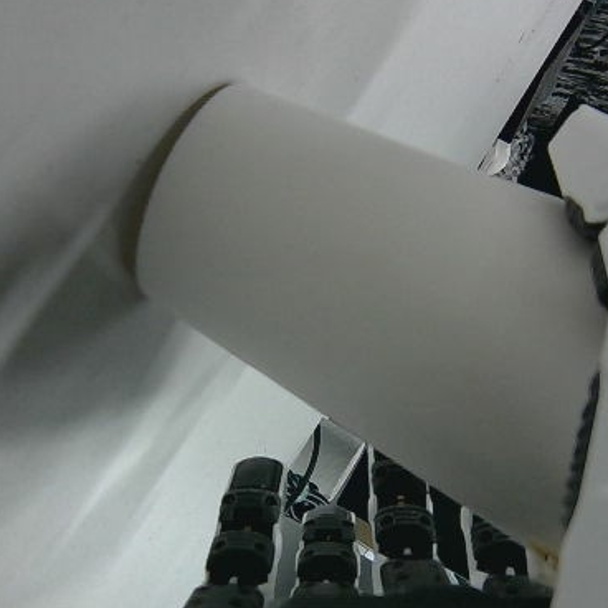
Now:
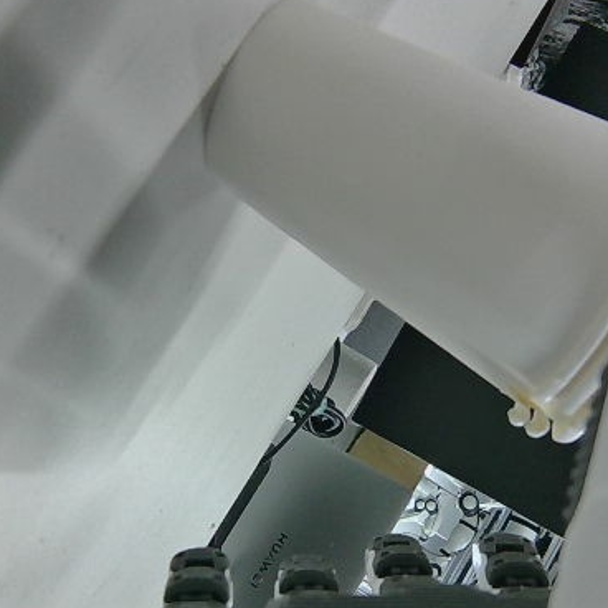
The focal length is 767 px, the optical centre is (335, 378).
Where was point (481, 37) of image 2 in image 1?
[467, 115]
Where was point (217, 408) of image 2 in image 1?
[173, 522]
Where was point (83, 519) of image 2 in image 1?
out of view
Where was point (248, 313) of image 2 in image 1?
[205, 419]
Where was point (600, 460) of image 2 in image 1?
on the gripper
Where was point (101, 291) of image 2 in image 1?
out of view
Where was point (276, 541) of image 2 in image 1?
out of view
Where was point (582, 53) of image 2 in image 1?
hidden
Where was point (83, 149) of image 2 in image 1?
out of view
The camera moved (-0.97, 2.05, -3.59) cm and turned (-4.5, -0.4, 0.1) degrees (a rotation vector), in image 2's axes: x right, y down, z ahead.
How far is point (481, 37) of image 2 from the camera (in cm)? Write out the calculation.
In image 1: (467, 115)
Lens distortion: small
Corrected for the turn = (467, 115) rotated by (4.5, 0.4, -0.1) degrees = (476, 45)
Parallax in y = 45 − 37 = 8 px, too small to triangulate
Depth by eye ≈ 45.5 cm
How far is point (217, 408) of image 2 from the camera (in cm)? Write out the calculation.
In image 1: (173, 522)
Lens distortion: small
Corrected for the turn = (173, 522) rotated by (4.5, 0.4, -0.1) degrees = (181, 461)
Parallax in y = 461 − 408 = 53 px
Pixels from centre = 461 − 378 = 83 px
Depth = (focal length × move down − pixels from centre × move ahead) / parallax = (767 × 2.05 − 83 × (-3.59)) / 53 = (1572.35 − (-297.97)) / 53 = 1870.32 / 53 = 35.3 cm
